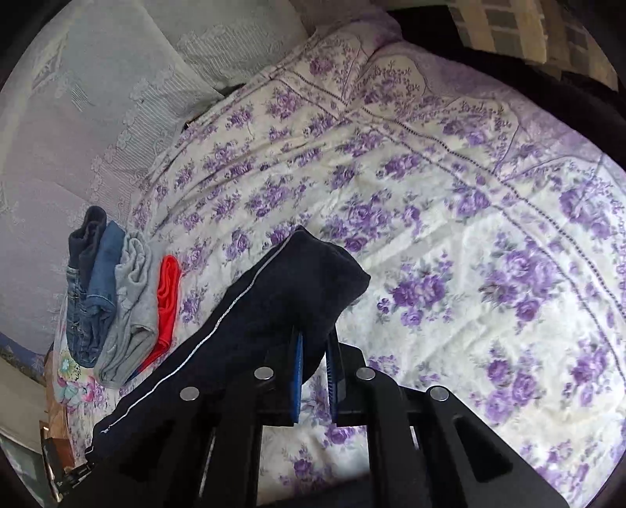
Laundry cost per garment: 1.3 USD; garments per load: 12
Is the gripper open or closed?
The gripper is slightly open, with a gap between its two jaws.
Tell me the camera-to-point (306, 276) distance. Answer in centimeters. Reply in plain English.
Estimated at 18.1 cm.
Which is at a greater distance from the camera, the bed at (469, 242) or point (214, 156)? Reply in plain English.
Point (214, 156) is more distant.
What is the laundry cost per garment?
The laundry cost per garment is 1.3 USD.
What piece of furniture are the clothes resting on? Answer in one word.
Bed
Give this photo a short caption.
Robot gripper handling folded laundry
